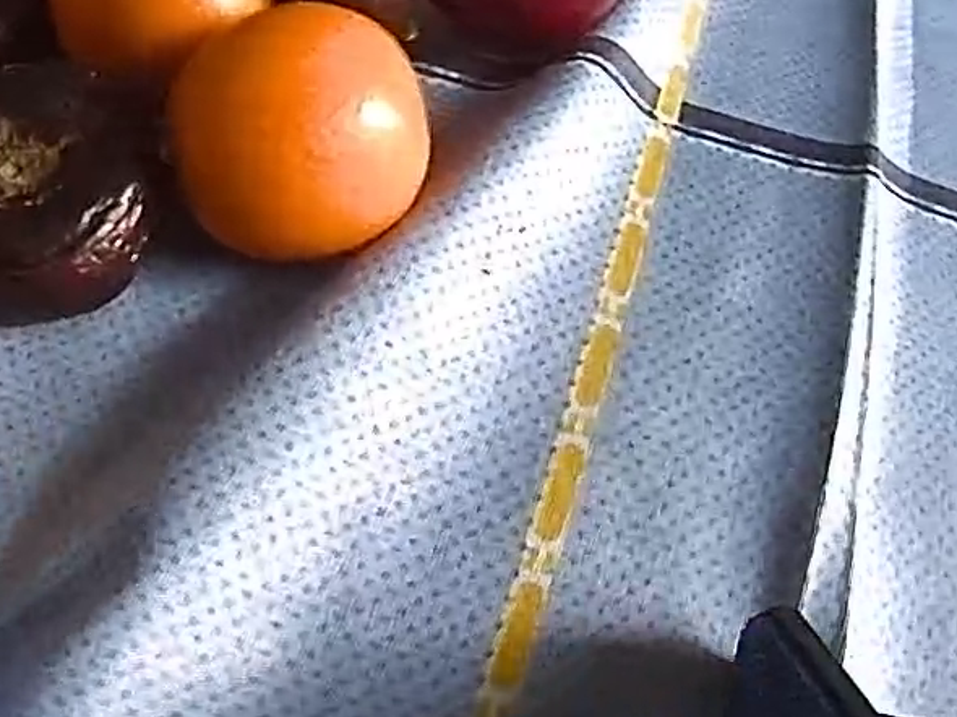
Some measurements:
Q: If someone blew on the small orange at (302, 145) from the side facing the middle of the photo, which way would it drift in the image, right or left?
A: left
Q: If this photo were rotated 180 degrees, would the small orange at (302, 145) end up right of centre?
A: yes
